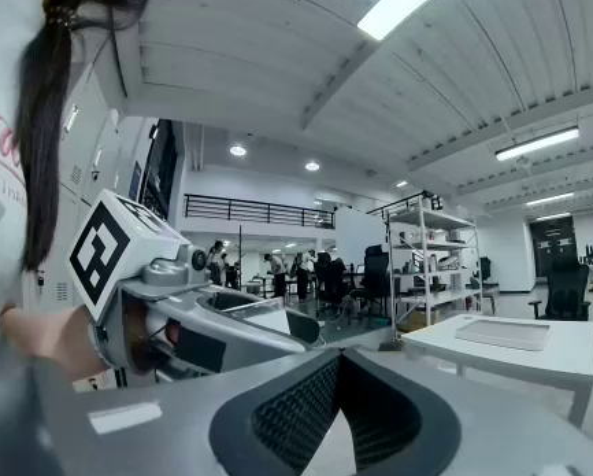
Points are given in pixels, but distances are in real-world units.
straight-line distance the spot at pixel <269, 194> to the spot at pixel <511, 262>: 760 cm.
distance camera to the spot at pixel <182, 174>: 546 cm.
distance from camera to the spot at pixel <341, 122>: 202 cm.
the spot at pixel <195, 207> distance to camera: 632 cm.
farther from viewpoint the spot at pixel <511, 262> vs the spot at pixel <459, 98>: The spot at pixel <511, 262>.
